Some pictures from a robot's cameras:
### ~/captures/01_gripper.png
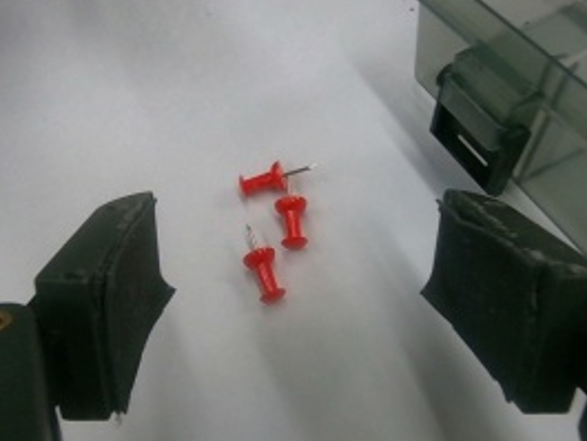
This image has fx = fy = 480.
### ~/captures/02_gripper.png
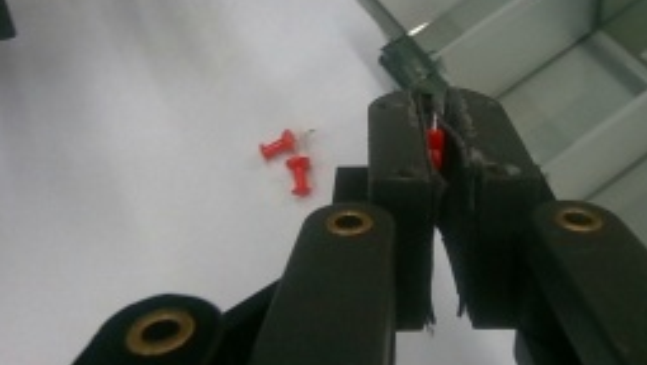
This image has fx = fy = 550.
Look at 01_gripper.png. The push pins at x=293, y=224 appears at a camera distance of thirteen centimetres.
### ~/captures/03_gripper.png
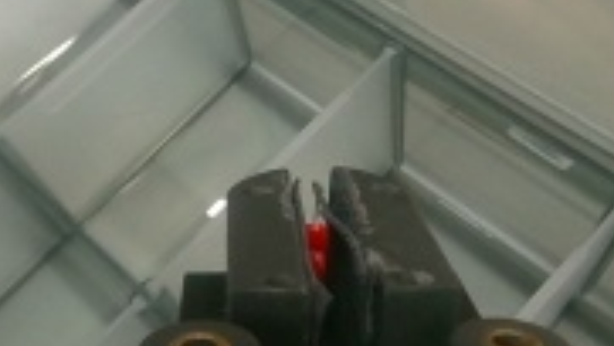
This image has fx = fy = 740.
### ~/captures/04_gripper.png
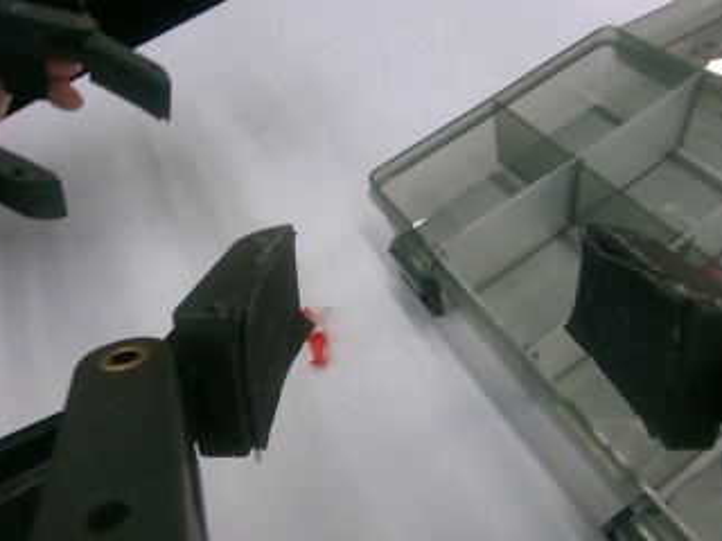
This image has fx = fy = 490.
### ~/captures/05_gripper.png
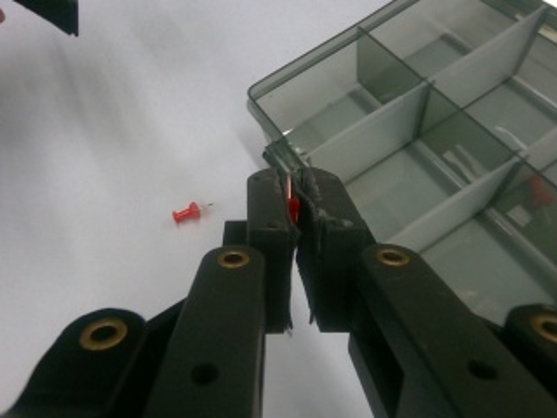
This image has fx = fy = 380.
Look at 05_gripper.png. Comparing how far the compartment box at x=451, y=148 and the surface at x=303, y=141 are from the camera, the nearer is the compartment box at x=451, y=148.
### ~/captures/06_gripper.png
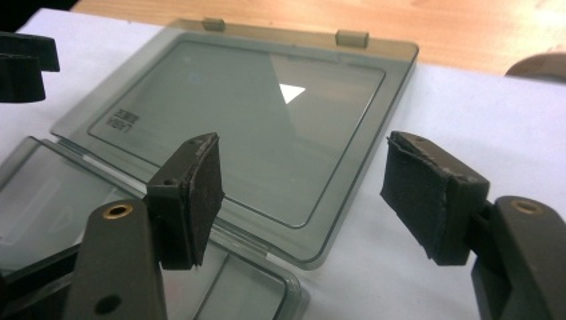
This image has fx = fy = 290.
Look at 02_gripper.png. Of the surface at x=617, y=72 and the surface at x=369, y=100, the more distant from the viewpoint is the surface at x=369, y=100.
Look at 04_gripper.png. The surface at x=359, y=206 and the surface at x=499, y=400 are twelve centimetres apart.
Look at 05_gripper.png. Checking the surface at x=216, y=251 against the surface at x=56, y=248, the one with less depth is the surface at x=216, y=251.
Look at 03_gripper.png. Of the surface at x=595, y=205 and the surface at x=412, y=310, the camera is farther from the surface at x=595, y=205.
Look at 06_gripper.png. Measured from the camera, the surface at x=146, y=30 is twenty-eight centimetres away.
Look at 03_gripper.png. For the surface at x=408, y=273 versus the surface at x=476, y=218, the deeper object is the surface at x=476, y=218.
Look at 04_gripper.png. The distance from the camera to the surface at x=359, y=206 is twenty-five centimetres.
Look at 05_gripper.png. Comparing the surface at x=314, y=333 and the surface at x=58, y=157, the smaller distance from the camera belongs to the surface at x=314, y=333.
